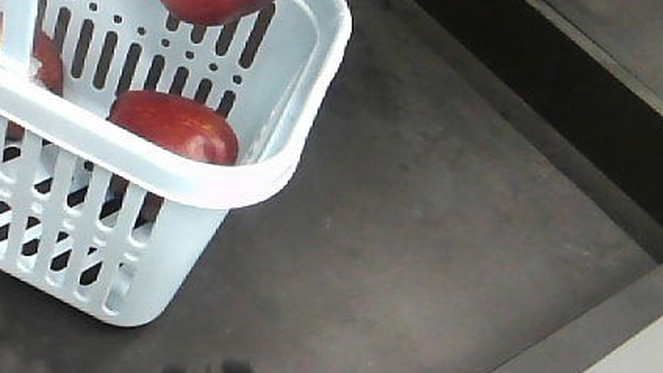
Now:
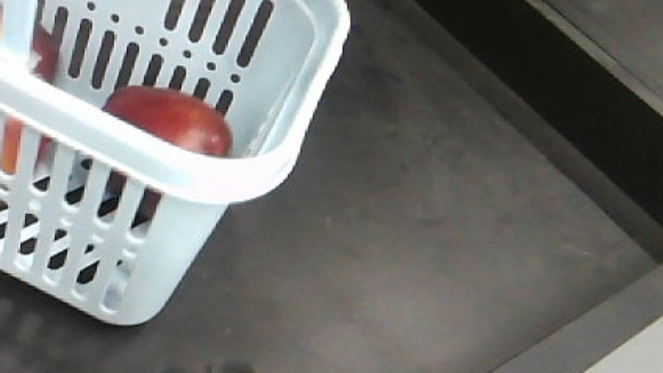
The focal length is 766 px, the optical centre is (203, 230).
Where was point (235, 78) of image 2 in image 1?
[237, 79]
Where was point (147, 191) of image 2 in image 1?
[148, 195]
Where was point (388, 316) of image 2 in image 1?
[388, 316]
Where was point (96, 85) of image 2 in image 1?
[98, 85]
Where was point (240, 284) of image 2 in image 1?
[240, 285]
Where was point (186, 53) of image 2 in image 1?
[189, 54]
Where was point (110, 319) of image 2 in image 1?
[111, 320]
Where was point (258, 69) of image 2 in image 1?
[260, 70]
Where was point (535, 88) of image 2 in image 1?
[535, 88]
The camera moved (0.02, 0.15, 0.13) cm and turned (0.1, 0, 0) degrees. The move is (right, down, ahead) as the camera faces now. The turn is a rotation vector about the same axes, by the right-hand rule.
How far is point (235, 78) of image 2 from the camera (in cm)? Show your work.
Match in image 1: (237, 79)
Lens distortion: small
Corrected for the turn = (237, 79) rotated by (-0.1, 0, 0) degrees = (237, 80)
Shift in x = 237 - 235 = 2 px, too small to triangulate
Depth by eye ≈ 47.3 cm
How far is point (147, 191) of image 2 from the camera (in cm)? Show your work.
Match in image 1: (148, 195)
Lens distortion: small
Corrected for the turn = (148, 195) rotated by (-0.1, 0, 0) degrees = (148, 196)
Shift in y = 196 - 191 = 5 px, too small to triangulate
Depth by eye ≈ 34.2 cm
